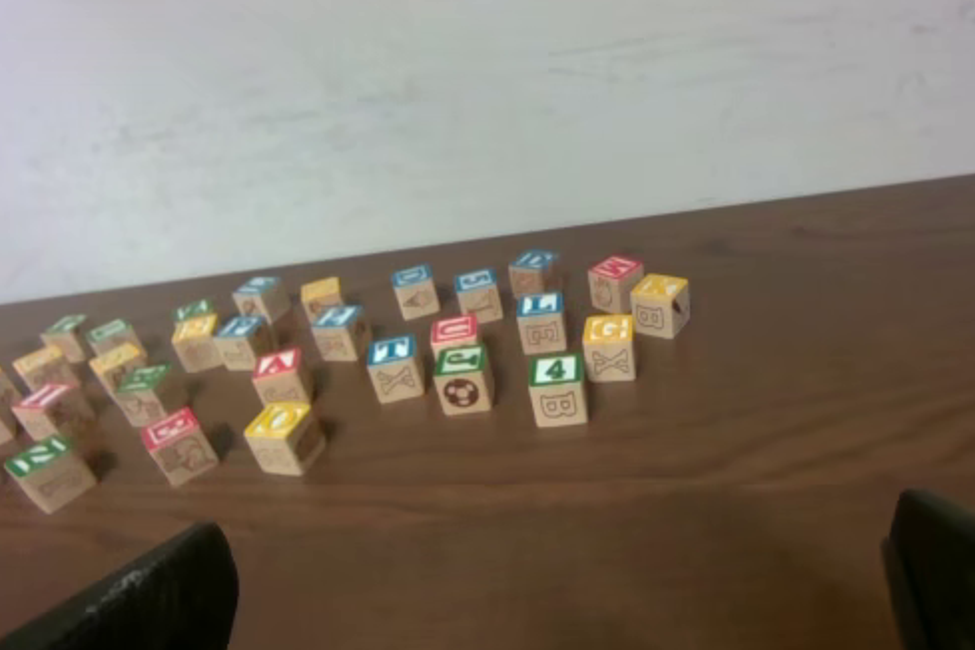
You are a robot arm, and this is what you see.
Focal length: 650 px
Prompt: would 20cm of forward travel leave the gripper short of the block at (559, 403)
Write 1 for yes and 0 for no.
Response: 1

Prompt: Which way, and how far, should the hand shift sideways to be centered on the cube at (660, 294)?
Response: Right 7.6cm

Prompt: How far left/right must the TCP travel to sit in line with the block at (559, 403)?
Response: Right 0.8cm

Prompt: How far forward of the tool tip is the cube at (660, 294), along the tool axis?
Response: 32.5cm

